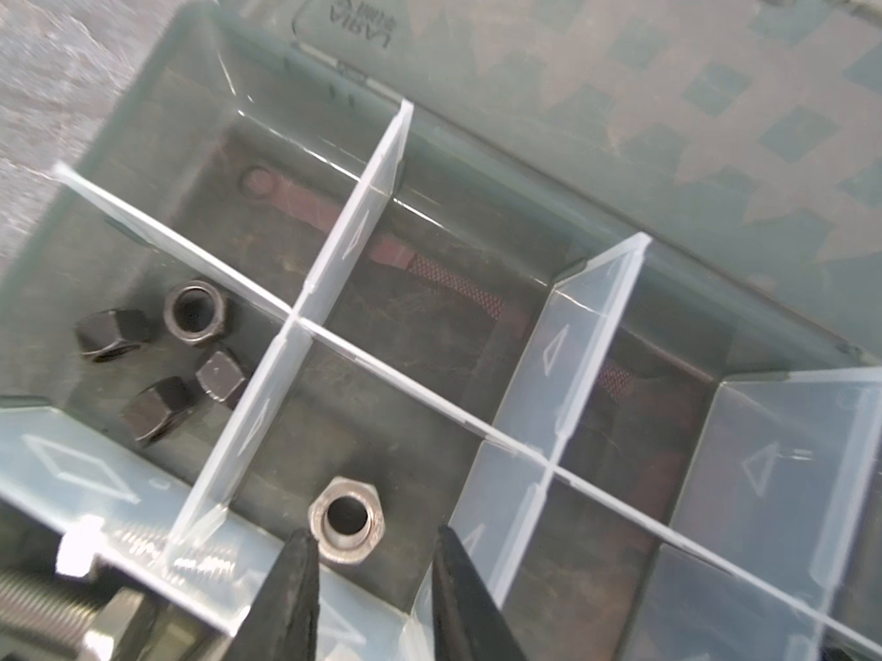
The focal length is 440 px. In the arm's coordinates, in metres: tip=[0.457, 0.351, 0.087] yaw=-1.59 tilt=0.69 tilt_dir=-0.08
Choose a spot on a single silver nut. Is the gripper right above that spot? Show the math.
Single silver nut: pixel (345, 522)
Where the gripper would land: (362, 511)
Gap right in the image ≈ -0.006 m
Gap up in the image ≈ -0.005 m
Image right, in the arm's axes = (cos(yaw), sin(yaw)) = (cos(-1.59), sin(-1.59)) = (-0.019, -1.000)
Image up, in the arm's axes = (-sin(yaw), cos(yaw)) = (1.000, -0.019)
Move = gap right × image right + gap up × image up = -0.006 × (-0.019, -1.000) + (-0.005) × (1.000, -0.019) = (-0.005, 0.006) m
Target = tip + move = (0.457, 0.351) + (-0.005, 0.006) = (0.452, 0.357) m
Distance to move = √((-0.005)² + 0.006²) = 0.008 m
Lined up (within 0.02 m)? 0.008 < 0.02, so yes
